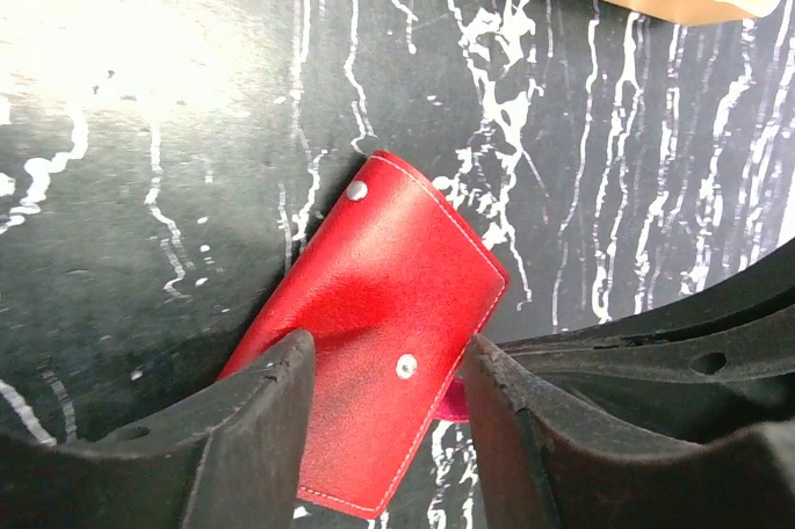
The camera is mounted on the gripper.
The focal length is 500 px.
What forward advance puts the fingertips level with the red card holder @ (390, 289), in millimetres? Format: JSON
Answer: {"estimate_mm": 21}
